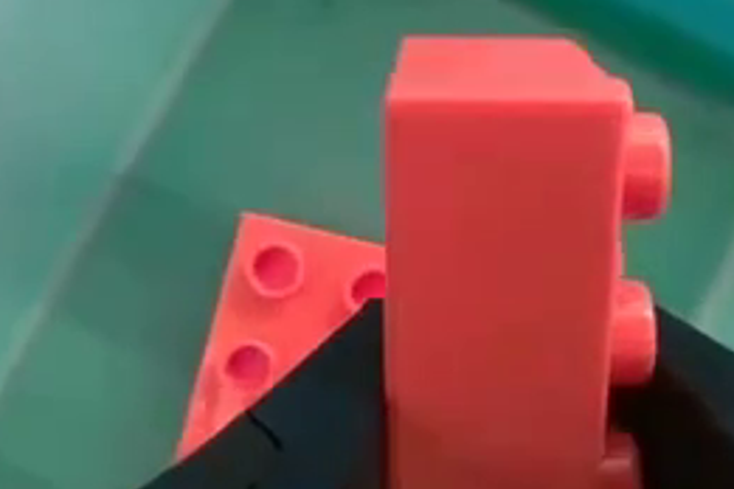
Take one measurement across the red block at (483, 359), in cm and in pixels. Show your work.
Physical size ≈ 2.5 cm
Opposite edges: (386, 359), (653, 359)
Size in the image = 653 − 386 = 267 px
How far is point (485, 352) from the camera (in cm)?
7.9
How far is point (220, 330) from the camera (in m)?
0.14
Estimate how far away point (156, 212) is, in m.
0.17
